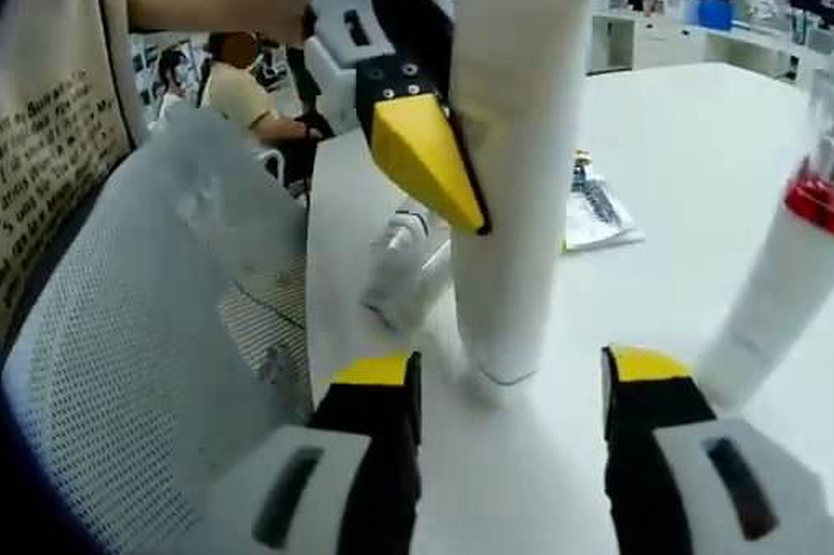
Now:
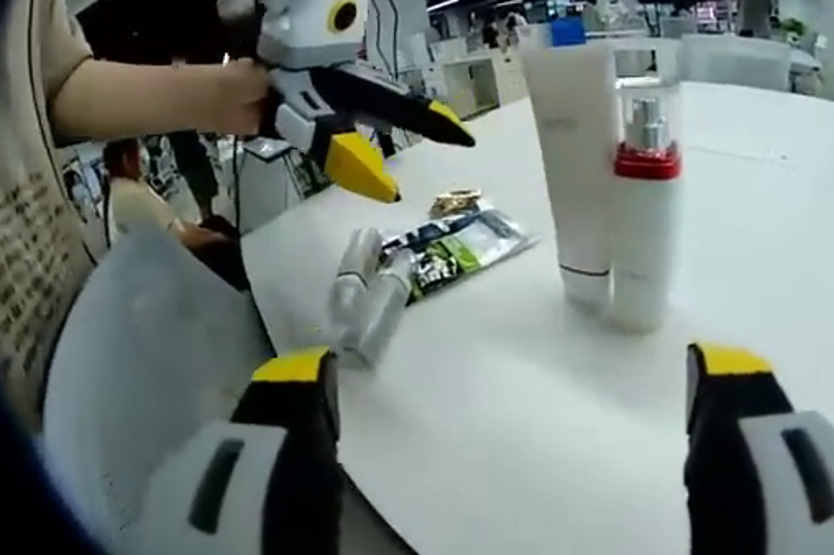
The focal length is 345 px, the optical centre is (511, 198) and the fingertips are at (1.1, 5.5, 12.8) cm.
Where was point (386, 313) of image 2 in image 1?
[431, 276]
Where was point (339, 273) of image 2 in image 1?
[398, 210]
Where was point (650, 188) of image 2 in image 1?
[820, 240]
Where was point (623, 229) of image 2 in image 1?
[768, 281]
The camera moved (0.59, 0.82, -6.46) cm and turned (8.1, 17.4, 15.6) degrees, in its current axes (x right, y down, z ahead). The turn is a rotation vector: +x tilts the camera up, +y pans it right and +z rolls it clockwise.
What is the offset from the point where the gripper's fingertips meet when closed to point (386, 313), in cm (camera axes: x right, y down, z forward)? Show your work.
Same point in image 1: (431, 276)
Lens distortion: too large to triangulate
Depth by eye ≈ 24.8 cm
Right of the camera ≈ -9.8 cm
Down from the camera ≈ 9.1 cm
From the fingertips = (right, down, depth) - fingertips = (-9.8, 9.1, 24.8) - (1.1, 5.5, 12.8) = (-10.9, 3.6, 12.0) cm
If I closed now, would that point be between the fingertips? no
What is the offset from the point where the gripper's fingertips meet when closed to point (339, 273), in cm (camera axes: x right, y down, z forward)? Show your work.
Same point in image 1: (398, 210)
Lens distortion: too large to triangulate
Depth by eye ≈ 29.4 cm
Right of the camera ≈ -16.4 cm
Down from the camera ≈ 7.1 cm
From the fingertips = (right, down, depth) - fingertips = (-16.4, 7.1, 29.4) - (1.1, 5.5, 12.8) = (-17.5, 1.6, 16.6) cm
If I closed now, would that point be between the fingertips? no
